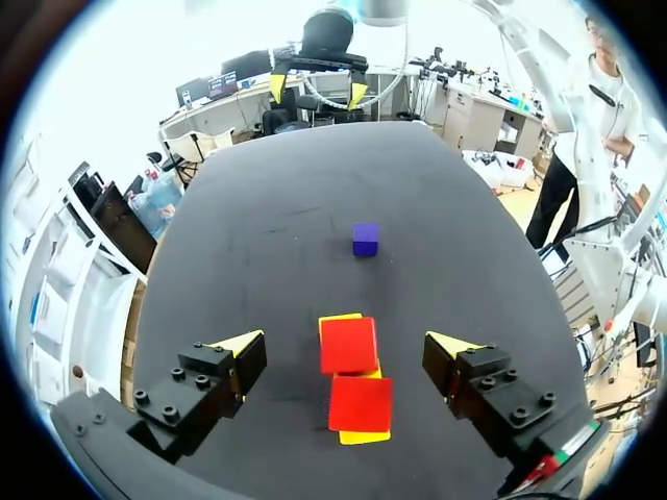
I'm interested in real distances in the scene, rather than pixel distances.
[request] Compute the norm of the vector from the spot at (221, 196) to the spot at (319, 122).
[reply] 201.9 cm
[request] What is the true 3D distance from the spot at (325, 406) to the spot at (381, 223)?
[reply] 25.8 cm
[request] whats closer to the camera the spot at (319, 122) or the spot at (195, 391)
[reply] The spot at (195, 391)
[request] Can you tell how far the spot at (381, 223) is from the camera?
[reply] 32.6 cm
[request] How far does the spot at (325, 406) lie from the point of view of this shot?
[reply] 18.3 cm
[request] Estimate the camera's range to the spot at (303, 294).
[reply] 26.1 cm
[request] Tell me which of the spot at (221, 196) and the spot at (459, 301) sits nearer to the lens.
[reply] The spot at (459, 301)
